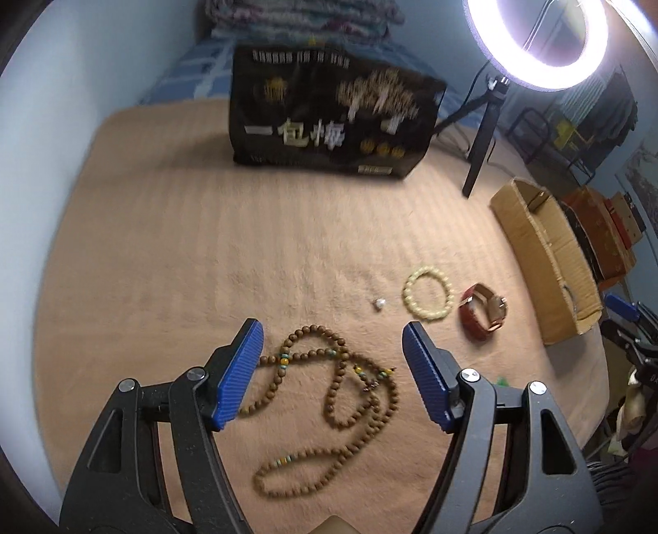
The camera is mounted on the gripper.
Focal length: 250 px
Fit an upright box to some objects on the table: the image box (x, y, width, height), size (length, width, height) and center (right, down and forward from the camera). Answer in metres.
1. brown leather wristwatch: [459, 283, 48, 58]; [0.059, 0.059, 0.023]; [0.170, 0.050, 0.242] m

